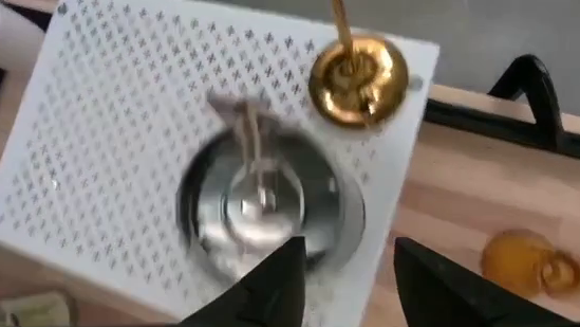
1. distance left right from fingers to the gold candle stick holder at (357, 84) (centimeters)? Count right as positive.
1.1
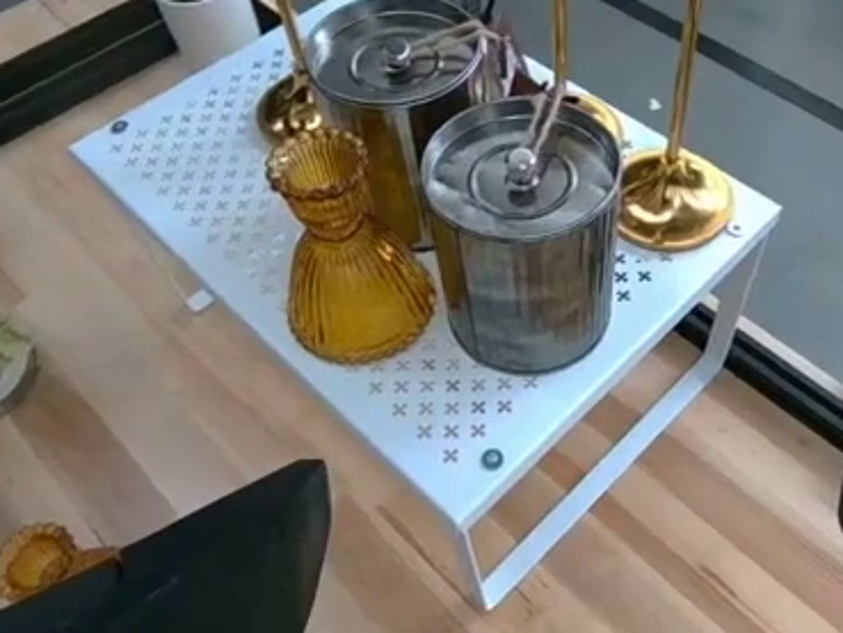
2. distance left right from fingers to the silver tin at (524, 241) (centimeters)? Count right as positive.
-1.2
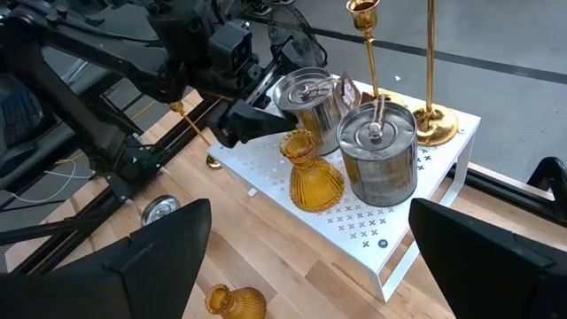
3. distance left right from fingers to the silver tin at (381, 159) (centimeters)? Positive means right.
7.3
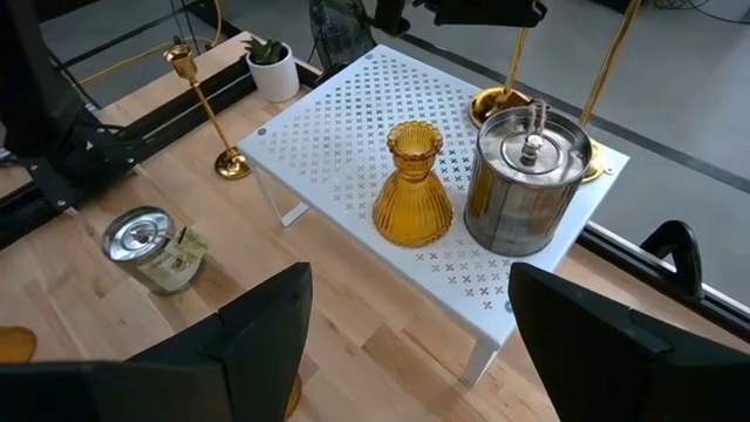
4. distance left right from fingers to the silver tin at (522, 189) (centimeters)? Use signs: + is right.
8.0
